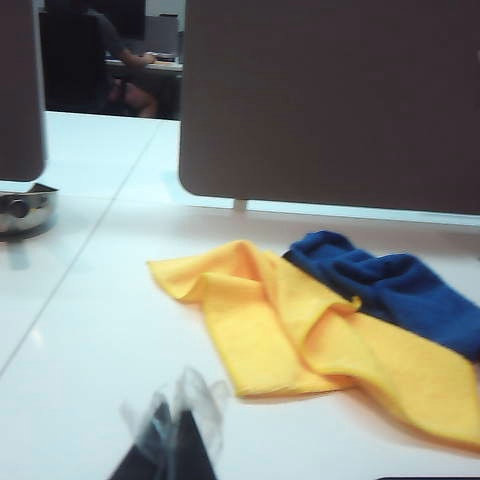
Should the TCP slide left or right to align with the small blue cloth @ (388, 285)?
right
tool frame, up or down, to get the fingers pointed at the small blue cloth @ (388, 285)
down
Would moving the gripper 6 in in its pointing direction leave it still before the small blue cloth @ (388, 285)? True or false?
true
